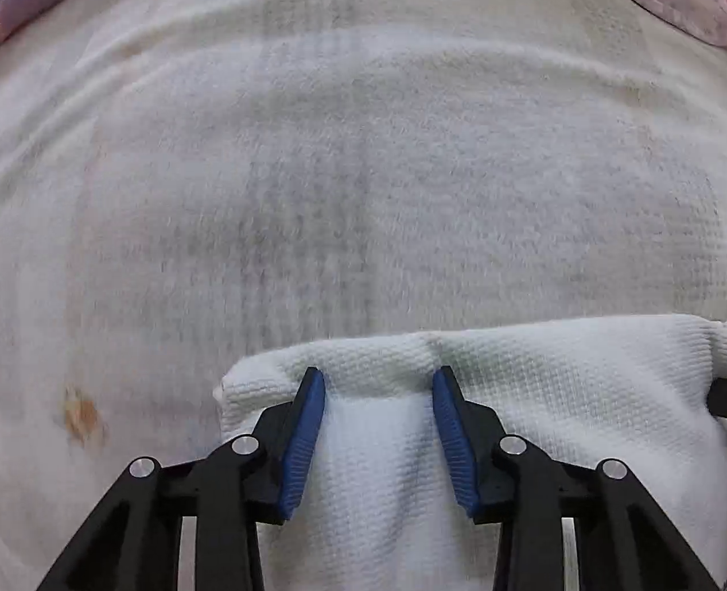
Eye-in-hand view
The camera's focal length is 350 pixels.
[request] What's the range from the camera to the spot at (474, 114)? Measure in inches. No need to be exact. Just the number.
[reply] 6
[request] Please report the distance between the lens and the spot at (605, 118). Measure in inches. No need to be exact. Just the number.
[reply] 6
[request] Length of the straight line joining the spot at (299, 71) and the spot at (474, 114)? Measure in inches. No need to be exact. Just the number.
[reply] 4
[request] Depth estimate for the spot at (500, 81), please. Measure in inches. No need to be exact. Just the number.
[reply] 6
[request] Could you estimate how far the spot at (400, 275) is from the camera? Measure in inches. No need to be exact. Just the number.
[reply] 5
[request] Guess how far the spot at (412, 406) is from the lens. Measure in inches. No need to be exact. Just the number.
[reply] 5
